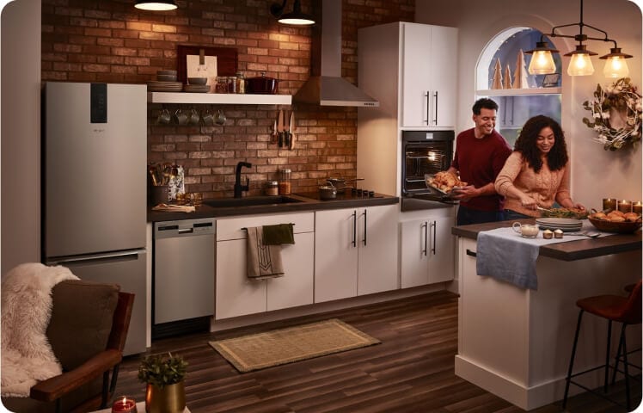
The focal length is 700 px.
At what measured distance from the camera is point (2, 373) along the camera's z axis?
10.5ft

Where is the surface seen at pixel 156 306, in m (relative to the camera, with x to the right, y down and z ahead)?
(-1.20, 0.73, 5.08)

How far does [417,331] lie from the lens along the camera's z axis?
5488 millimetres

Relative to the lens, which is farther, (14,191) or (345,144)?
(345,144)

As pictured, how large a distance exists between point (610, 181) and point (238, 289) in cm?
293

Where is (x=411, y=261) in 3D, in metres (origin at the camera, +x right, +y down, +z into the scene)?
(0.82, 0.51, 6.39)

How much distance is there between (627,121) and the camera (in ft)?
16.5

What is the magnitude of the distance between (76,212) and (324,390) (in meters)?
1.98

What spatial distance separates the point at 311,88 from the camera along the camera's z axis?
611 cm

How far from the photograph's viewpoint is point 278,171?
6289mm

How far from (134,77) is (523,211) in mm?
3289

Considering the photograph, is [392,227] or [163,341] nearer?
[163,341]

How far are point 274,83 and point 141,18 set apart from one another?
1163 mm

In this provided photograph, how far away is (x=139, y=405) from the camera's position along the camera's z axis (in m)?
2.98

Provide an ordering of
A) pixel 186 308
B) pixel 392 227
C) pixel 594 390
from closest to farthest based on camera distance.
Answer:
pixel 594 390
pixel 186 308
pixel 392 227

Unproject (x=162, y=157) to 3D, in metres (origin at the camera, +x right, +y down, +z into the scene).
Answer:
(-1.29, -0.39, 5.65)

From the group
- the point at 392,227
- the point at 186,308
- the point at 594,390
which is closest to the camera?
the point at 594,390

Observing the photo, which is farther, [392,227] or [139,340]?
[392,227]

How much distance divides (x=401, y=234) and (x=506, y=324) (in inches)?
87.5

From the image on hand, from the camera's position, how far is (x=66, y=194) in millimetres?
4555

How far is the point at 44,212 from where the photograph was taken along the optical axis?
14.9 ft

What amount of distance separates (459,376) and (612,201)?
1560 millimetres

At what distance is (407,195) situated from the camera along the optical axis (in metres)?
6.34
